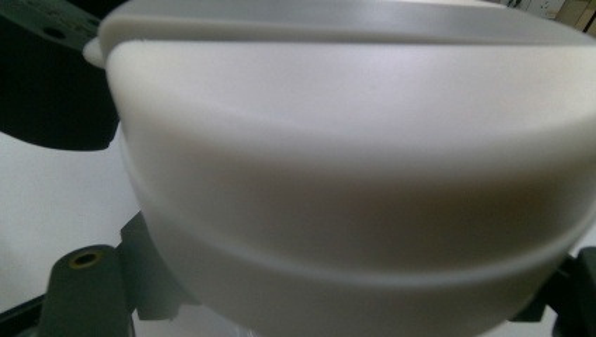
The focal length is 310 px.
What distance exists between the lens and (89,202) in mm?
170

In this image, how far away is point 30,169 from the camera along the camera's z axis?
18.8cm

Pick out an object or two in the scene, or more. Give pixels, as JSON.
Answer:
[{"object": "lid", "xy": [352, 174]}]

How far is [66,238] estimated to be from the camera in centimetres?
15.1

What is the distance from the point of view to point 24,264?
0.454 feet

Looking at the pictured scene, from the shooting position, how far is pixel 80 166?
0.193 meters

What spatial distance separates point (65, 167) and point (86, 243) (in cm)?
7.1

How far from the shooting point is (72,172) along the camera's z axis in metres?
0.189

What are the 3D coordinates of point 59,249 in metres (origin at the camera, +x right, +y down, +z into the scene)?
(-0.114, 0.039, 0.146)

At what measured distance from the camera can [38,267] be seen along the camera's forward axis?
13.8cm

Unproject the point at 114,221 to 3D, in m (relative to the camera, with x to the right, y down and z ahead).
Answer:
(-0.097, 0.028, 0.160)

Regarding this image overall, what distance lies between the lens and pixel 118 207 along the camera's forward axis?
0.168 meters
